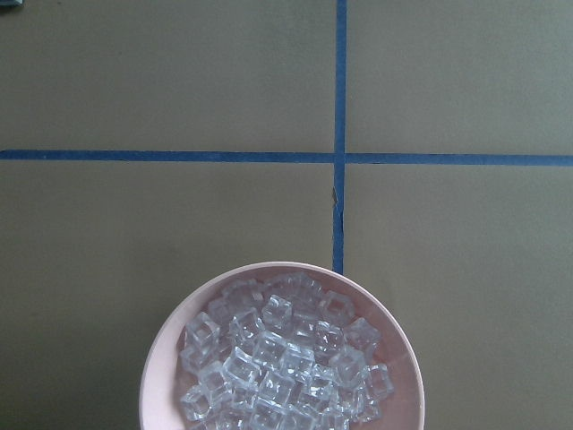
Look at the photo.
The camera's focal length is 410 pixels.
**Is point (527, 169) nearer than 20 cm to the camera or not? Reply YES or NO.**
NO

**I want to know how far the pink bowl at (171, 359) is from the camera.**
33.2 cm

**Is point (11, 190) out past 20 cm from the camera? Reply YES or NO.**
YES

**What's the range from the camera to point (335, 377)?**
33.1 cm

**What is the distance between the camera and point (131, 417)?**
38.9 cm

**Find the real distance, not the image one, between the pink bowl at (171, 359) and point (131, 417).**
10.9 cm

